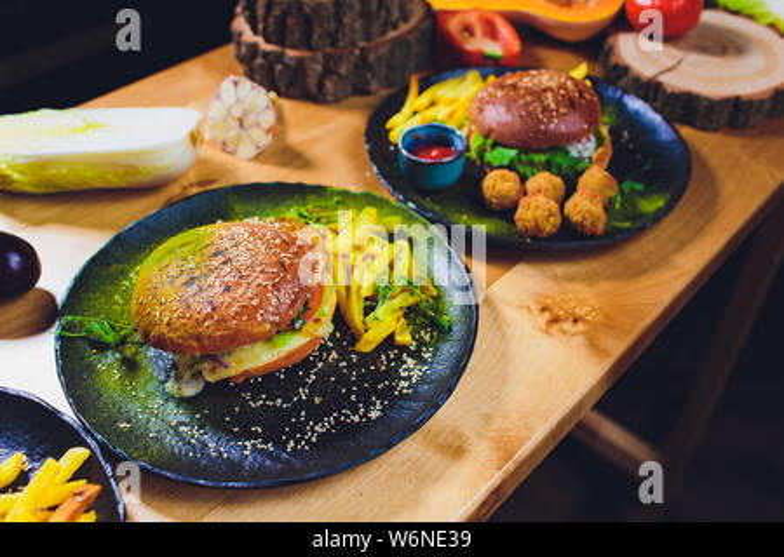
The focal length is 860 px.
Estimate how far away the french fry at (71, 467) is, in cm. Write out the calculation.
Edges: (86, 448), (56, 481)
Physical size ≈ 2.7 cm
Apparent size = √((86 − 56)² + (481 − 448)²) = 45 px
Depth = focal length × physical size / apparent size = 860 × 2.7 / 45 = 51.6 cm
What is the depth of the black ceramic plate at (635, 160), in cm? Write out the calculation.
Edges: (371, 168), (691, 156)
Physical size ≈ 27.0 cm
Apparent size = √((691 − 371)² + (168 − 156)²) = 320 px
Depth = focal length × physical size / apparent size = 860 × 27.0 / 320 = 72.6 cm
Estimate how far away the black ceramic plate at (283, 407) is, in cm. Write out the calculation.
Edges: (55, 333), (476, 333)
Physical size ≈ 27.2 cm
Apparent size = 476 − 55 = 421 px
Depth = focal length × physical size / apparent size = 860 × 27.2 / 421 = 55.6 cm
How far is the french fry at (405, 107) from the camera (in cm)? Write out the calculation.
Edges: (418, 74), (388, 130)
Physical size ≈ 5.7 cm
Apparent size = √((418 − 388)² + (130 − 74)²) = 64 px
Depth = focal length × physical size / apparent size = 860 × 5.7 / 64 = 76.6 cm
